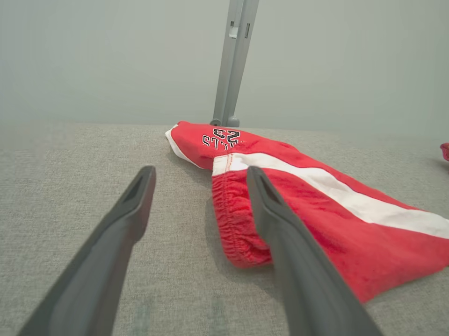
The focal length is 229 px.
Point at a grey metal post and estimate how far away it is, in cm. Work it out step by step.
Position in the image: (233, 61)
Edges: (221, 59), (245, 64)
Size in the image = √((245 - 221)² + (64 - 59)²) = 25 px
True size ≈ 6.5 cm
Distance from the camera = focal length × true size / size in the image = 229 × 6.5 / 25 = 59.5 cm
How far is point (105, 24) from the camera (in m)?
0.49
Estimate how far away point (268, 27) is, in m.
0.55
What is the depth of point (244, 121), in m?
0.68
